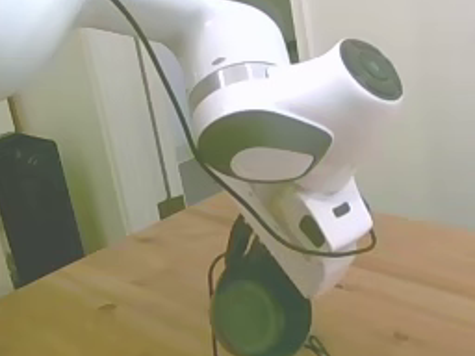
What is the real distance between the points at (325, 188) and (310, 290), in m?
0.120
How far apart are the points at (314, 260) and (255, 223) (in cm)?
8.5
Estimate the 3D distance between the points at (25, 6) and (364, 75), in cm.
26.3
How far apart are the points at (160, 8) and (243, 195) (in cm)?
23.8
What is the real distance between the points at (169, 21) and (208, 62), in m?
0.053
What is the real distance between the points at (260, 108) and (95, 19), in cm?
15.0
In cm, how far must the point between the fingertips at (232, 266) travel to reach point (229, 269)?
1.2
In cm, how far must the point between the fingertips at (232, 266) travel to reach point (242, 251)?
4.8
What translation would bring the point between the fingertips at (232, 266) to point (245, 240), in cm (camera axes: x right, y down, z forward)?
2.2, -3.9, -4.8
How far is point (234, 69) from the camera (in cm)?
59.2
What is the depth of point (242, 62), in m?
0.598
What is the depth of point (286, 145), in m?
0.583
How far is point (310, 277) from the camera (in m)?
0.722
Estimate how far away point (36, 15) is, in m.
0.459
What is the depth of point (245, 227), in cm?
78.4
